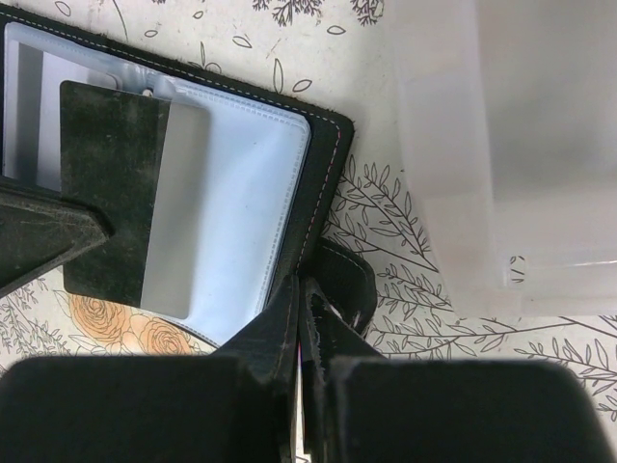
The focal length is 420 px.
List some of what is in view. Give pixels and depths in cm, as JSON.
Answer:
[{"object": "card", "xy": [174, 206], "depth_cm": 15.4}, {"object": "white open-top box", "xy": [565, 145], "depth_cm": 11.4}]

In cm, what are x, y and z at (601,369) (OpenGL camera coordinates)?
(8.8, -4.2, -12.5)

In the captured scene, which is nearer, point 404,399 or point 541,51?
point 404,399

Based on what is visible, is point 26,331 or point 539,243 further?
point 26,331

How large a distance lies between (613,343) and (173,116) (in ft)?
0.512

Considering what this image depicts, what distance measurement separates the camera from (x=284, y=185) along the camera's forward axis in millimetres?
138

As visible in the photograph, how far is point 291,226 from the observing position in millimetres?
141

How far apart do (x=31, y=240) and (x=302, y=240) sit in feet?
0.333

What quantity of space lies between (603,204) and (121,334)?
0.196 metres

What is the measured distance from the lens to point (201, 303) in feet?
0.537

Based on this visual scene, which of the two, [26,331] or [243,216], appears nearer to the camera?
[243,216]

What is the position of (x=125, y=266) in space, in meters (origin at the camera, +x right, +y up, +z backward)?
(-0.073, -0.014, -0.165)

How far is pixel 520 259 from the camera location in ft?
0.412

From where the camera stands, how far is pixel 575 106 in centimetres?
11.1

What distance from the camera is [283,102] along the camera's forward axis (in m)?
0.136

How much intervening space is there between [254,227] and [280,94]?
0.150ft

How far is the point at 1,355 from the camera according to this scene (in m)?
0.237

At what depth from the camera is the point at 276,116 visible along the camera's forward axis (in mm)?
135
